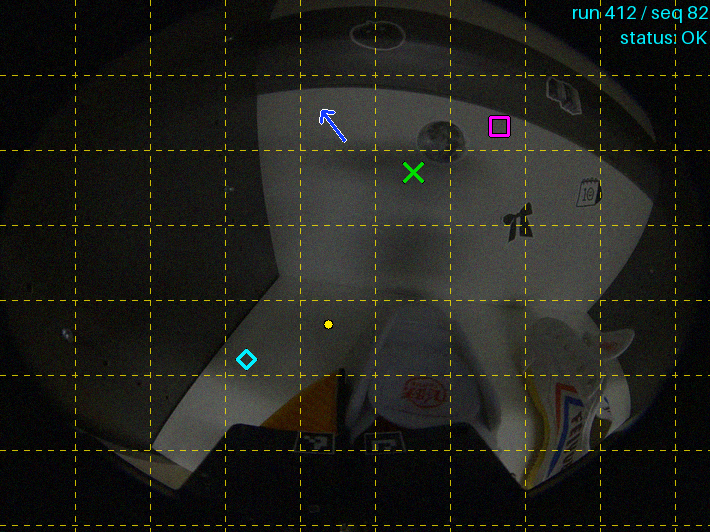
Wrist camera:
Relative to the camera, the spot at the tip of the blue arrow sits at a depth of 5.8 in.
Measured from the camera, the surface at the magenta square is 4.9 in away.
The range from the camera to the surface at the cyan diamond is 6.6 in.
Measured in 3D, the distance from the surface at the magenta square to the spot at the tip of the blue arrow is 5.4 in.
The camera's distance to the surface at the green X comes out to 6.8 in.
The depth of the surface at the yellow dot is 8.8 in.
